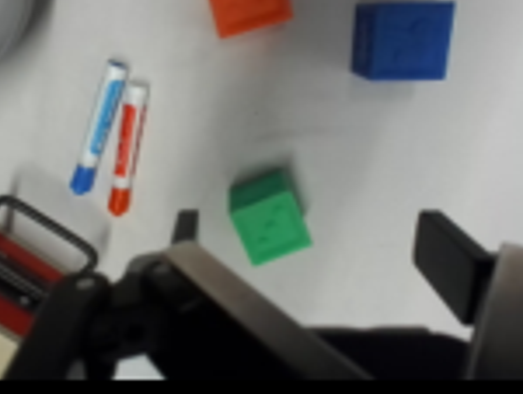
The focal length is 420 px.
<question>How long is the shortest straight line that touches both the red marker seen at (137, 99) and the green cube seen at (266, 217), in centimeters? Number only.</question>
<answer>8.6</answer>
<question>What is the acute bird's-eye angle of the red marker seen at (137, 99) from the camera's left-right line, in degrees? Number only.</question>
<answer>76</answer>
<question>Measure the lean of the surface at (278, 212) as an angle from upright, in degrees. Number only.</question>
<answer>88</answer>
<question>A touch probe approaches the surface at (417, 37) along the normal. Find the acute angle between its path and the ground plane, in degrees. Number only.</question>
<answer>87</answer>
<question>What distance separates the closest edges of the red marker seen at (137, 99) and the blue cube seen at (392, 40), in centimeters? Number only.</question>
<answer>16.6</answer>
